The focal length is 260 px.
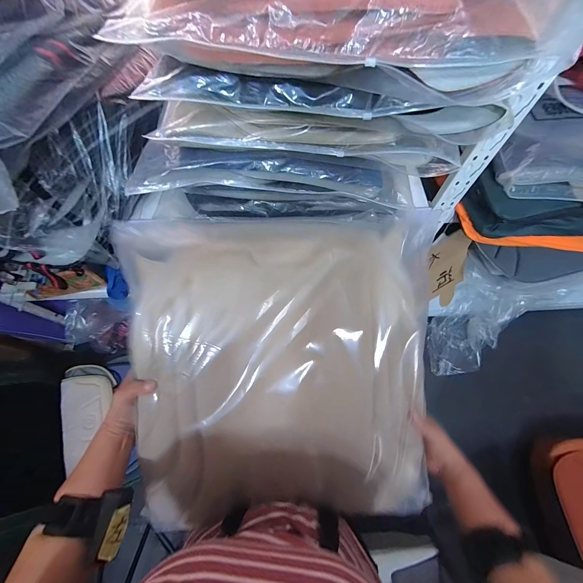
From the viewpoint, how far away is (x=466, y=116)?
16.38 inches

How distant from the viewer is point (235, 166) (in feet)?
1.489

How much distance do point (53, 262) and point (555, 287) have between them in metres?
1.744

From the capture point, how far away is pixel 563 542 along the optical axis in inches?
34.94

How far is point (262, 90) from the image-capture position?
351 mm

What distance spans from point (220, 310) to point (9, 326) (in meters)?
1.211

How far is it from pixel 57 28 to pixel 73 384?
1.176m

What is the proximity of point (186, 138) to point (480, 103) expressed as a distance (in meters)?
0.412

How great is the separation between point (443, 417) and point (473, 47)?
1755mm

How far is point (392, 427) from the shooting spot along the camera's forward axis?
1.358 ft

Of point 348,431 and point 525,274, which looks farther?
point 525,274

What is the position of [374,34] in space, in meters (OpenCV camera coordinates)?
(0.092, -0.286, 0.287)

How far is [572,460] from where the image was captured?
1.067 m

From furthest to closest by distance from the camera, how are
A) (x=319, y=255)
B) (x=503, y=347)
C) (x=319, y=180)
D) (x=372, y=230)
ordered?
1. (x=503, y=347)
2. (x=319, y=180)
3. (x=372, y=230)
4. (x=319, y=255)

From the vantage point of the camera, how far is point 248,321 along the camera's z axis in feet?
1.213

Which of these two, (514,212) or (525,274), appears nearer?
(514,212)

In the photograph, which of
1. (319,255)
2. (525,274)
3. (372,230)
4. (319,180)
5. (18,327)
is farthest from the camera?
(18,327)

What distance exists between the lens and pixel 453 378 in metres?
1.509

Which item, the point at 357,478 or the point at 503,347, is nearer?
the point at 357,478

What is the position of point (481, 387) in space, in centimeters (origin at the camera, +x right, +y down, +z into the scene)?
(103.4, 52.4, 140.8)

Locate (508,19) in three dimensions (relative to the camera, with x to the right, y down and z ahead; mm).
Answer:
(250, -313, 297)

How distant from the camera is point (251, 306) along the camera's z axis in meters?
0.371

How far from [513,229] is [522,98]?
236mm
